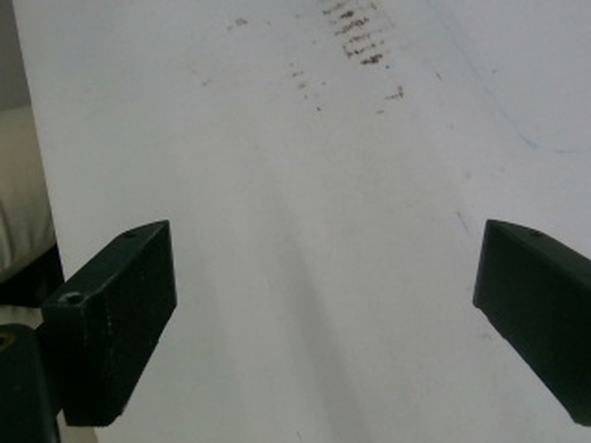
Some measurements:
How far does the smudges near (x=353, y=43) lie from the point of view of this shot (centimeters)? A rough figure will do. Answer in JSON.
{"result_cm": 29}

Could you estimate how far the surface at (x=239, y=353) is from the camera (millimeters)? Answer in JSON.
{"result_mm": 221}

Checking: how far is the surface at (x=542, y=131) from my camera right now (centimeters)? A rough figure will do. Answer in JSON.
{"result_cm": 26}

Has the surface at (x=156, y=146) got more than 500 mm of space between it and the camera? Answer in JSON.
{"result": false}

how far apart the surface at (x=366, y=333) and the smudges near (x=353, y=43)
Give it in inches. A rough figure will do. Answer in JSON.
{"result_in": 8}

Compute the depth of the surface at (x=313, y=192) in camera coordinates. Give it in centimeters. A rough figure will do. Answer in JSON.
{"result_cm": 25}

